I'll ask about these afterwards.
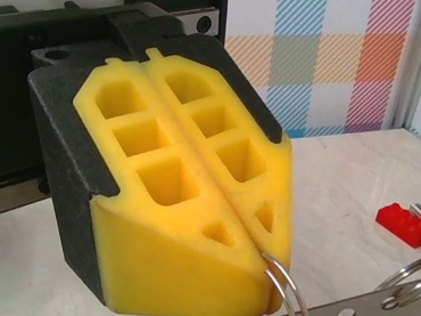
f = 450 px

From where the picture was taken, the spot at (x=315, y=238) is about 21.1 inches away.
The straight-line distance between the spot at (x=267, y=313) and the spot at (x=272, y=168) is 1.3 inches.
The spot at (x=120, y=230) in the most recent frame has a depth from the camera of 3.4 inches.
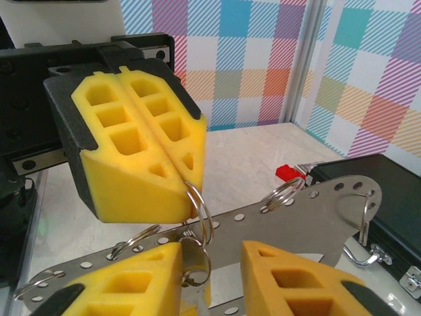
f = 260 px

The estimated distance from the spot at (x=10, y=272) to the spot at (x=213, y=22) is 25.8 inches.
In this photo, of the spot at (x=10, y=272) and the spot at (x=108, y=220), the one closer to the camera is the spot at (x=108, y=220).
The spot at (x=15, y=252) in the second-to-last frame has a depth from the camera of 19.3 inches.
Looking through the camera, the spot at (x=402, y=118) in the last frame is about 22.6 inches away.
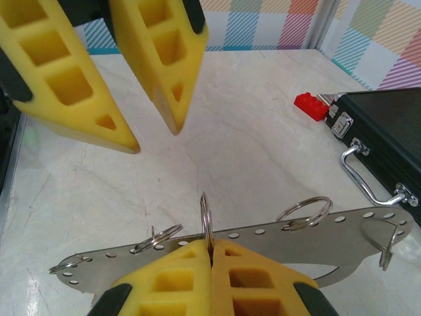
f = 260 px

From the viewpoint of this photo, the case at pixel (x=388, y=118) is 15.9 inches away.
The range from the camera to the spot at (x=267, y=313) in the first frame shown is 3.5 inches.
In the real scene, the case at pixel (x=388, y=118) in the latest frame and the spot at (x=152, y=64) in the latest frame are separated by 17.2 inches, point to point.
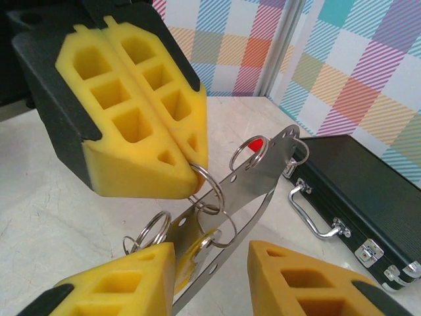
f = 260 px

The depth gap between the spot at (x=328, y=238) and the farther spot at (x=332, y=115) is 11.0 inches.
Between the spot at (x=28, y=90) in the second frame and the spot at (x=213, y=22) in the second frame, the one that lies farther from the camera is the spot at (x=213, y=22) in the second frame.
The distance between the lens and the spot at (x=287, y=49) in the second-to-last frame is 28.1 inches.
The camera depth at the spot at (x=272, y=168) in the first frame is 4.0 inches.
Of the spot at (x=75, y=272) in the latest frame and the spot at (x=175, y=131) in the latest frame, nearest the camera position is the spot at (x=175, y=131) in the latest frame.
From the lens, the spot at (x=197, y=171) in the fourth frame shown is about 3.6 inches away.
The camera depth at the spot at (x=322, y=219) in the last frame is 17.8 inches.
